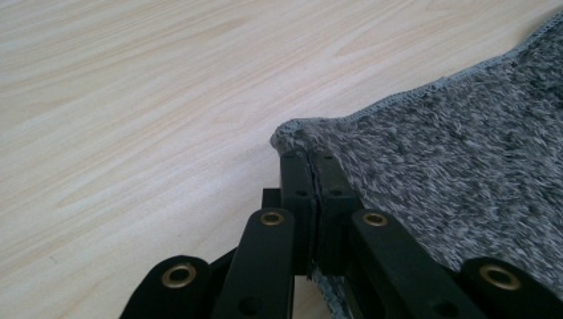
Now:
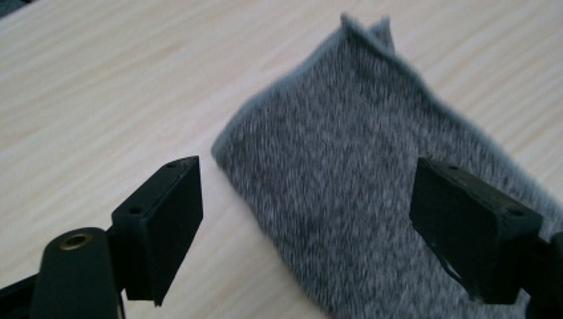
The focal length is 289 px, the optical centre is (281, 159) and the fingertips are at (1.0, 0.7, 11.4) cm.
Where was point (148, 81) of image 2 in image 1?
[204, 56]
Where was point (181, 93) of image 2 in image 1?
[243, 72]
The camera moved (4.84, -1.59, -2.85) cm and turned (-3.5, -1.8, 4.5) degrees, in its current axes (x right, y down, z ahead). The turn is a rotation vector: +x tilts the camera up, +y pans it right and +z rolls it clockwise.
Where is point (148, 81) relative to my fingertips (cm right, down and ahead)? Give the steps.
In image 1: (204, 56)
Lens distortion: small
With the camera's turn undone = (204, 56) rotated by (3.5, 1.8, -4.5) degrees = (203, 43)
Disparity in x = 203 - 148 = 55 px
Pixels from centre = 203 - 281 = -78 px
Depth = (focal length * move right - pixels from centre * move ahead) / disparity = (289 * 4.84 - (-78) * (-2.85)) / 55 = (1398.76 - 222.3) / 55 = 1176.46 / 55 = 21.4 cm
Right of the camera = (x - centre x) * depth / focal length = (148 - 281) * 21.4 / 289 = -9.8 cm
Down from the camera = (y - centre y) * depth / focal length = (81 - 159) * 21.4 / 289 = -5.8 cm
From the fingertips = (right, down, depth) - fingertips = (-9.8, -5.8, 21.4) - (1.0, 0.7, 11.4) = (-10.8, -6.5, 10.0) cm
Would closing now pinch that exact spot? no
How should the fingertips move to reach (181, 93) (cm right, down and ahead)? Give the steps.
In image 1: (243, 72)
Lens distortion: small
With the camera's turn undone = (243, 72) rotated by (3.5, 1.8, -4.5) degrees = (244, 56)
Disparity in x = 244 - 181 = 63 px
Pixels from centre = 244 - 281 = -37 px
Depth = (focal length * move right - pixels from centre * move ahead) / disparity = (289 * 4.84 - (-37) * (-2.85)) / 63 = (1398.76 - 105.45) / 63 = 1293.31 / 63 = 20.5 cm
Right of the camera = (x - centre x) * depth / focal length = (181 - 281) * 20.5 / 289 = -7.1 cm
Down from the camera = (y - centre y) * depth / focal length = (93 - 159) * 20.5 / 289 = -4.7 cm
From the fingertips = (right, down, depth) - fingertips = (-7.1, -4.7, 20.5) - (1.0, 0.7, 11.4) = (-8.1, -5.4, 9.1) cm
Would closing now pinch that exact spot? no
